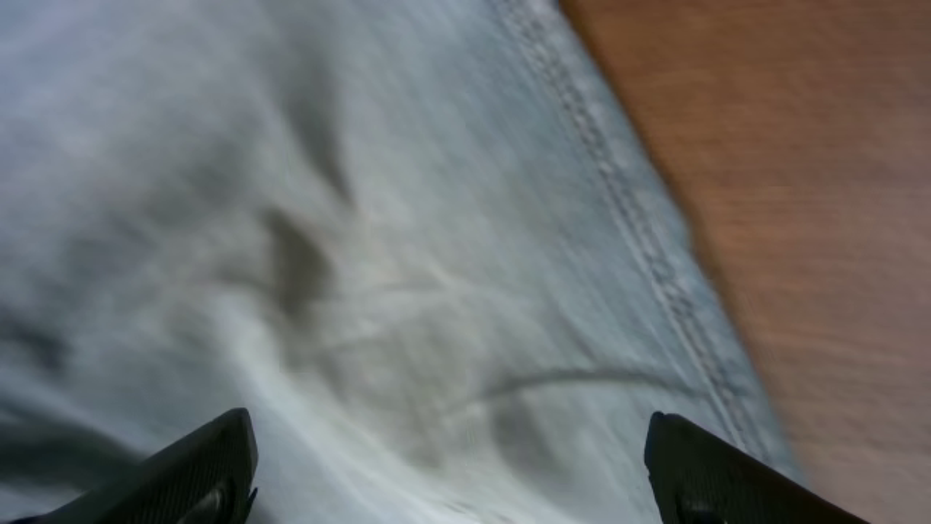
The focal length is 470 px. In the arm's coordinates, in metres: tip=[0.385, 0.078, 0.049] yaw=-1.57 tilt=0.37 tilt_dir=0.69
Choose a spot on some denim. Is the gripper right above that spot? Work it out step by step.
Denim: pixel (344, 235)
Where the gripper would land: (505, 342)
Offset right in the picture ~ -0.057 m
Offset up in the picture ~ 0.032 m
Picture right, in the arm's axes = (cos(yaw), sin(yaw)) = (cos(-1.57), sin(-1.57)) = (0.001, -1.000)
Picture up, in the arm's axes = (-sin(yaw), cos(yaw)) = (1.000, 0.001)
Move = offset right * picture right + offset up * picture up = -0.057 * (0.001, -1.000) + 0.032 * (1.000, 0.001) = (0.032, 0.057) m
Goal = tip + move = (0.385, 0.078) + (0.032, 0.057) = (0.417, 0.135) m
Distance to move = sqrt(0.032**2 + 0.057**2) = 0.065 m
Lined up (within 0.02 m)? 0.065 >= 0.02, so no
